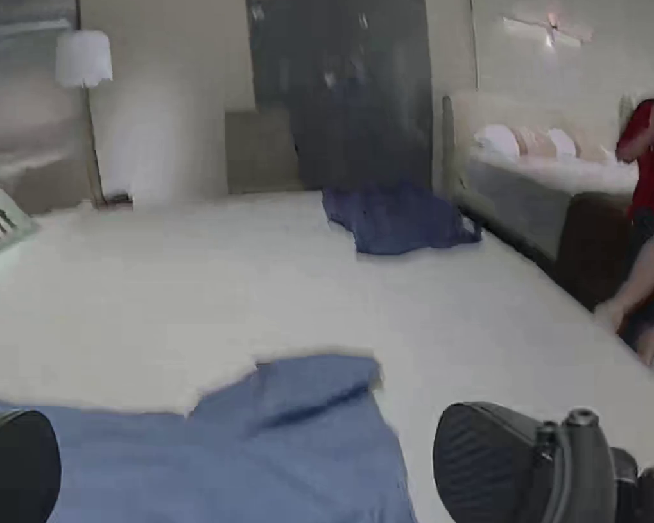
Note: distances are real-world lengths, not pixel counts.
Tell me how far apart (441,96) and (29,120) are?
3.04 metres

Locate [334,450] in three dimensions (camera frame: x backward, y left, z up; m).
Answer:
(-0.338, -0.014, -0.188)

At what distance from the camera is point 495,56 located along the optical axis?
8.685 feet

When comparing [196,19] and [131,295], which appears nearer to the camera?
[131,295]

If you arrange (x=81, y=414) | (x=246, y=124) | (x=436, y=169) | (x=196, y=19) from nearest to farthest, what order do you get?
1. (x=81, y=414)
2. (x=246, y=124)
3. (x=196, y=19)
4. (x=436, y=169)

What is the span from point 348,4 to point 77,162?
2406 mm

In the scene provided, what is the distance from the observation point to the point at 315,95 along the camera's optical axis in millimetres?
2627

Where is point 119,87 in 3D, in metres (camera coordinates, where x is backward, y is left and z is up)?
(-2.277, 1.550, 1.363)

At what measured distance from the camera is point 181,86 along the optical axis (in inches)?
94.02

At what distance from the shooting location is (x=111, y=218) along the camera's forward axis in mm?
1098

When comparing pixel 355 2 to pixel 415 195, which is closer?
pixel 415 195

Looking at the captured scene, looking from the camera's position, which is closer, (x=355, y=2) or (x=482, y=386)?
(x=482, y=386)

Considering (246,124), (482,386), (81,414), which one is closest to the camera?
(81,414)

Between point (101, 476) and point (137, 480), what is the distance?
3.9 cm

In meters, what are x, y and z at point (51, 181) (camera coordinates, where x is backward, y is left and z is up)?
(-1.838, 1.750, 0.516)

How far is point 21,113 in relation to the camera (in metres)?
1.48

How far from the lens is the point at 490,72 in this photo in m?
2.70

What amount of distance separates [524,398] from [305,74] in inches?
106.12

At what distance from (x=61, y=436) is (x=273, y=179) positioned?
1681 mm

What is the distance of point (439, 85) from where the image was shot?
8.945 ft

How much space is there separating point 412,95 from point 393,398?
2832mm

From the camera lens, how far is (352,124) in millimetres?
2760

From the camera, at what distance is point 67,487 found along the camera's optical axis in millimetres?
247
